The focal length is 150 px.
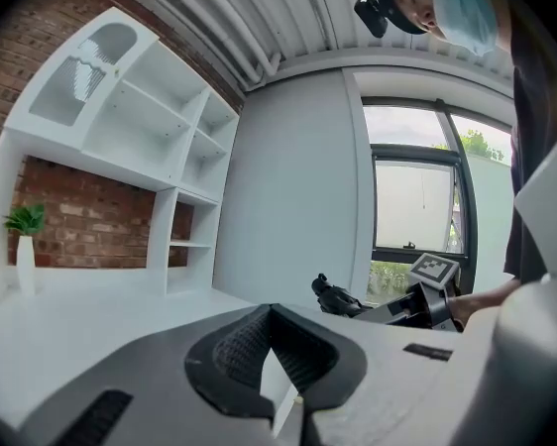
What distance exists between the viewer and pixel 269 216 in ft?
3.60

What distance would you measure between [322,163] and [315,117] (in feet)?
1.51

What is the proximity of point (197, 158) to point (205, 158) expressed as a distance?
0.06 meters

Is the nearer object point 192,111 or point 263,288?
point 192,111

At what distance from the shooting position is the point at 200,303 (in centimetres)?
57.9

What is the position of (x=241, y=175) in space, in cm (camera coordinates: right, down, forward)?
(-32.2, -41.8, 126.8)

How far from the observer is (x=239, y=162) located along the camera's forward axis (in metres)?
1.31

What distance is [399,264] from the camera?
1.02 metres

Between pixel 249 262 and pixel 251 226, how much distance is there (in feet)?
0.90

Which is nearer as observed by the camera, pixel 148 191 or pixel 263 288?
pixel 148 191

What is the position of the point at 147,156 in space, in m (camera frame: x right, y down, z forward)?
(-0.712, -0.383, 0.622)

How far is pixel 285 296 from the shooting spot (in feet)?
3.11

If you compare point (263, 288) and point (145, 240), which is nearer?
point (145, 240)

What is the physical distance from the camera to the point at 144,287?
54.3 cm

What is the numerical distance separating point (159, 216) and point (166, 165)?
282 mm

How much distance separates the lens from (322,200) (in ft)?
3.21

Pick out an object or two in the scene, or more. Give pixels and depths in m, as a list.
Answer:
- umbrella [339, 298]: 0.271 m

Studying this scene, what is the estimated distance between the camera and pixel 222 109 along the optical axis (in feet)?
2.85
